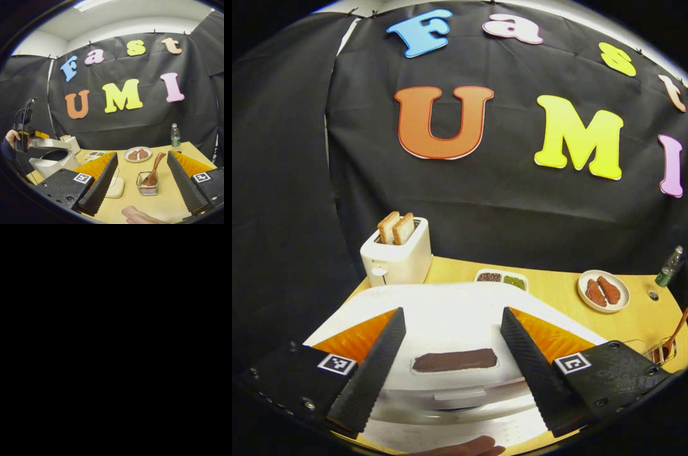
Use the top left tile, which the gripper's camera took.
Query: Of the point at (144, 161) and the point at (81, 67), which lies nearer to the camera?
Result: the point at (144, 161)
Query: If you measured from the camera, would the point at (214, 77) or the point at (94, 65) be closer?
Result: the point at (214, 77)
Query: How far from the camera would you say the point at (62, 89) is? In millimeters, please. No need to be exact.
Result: 1037mm
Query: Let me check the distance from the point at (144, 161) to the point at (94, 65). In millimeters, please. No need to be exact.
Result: 1050mm
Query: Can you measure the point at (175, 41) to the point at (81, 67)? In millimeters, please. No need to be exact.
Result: 1075mm
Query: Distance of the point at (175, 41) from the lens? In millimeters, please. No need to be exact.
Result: 652mm
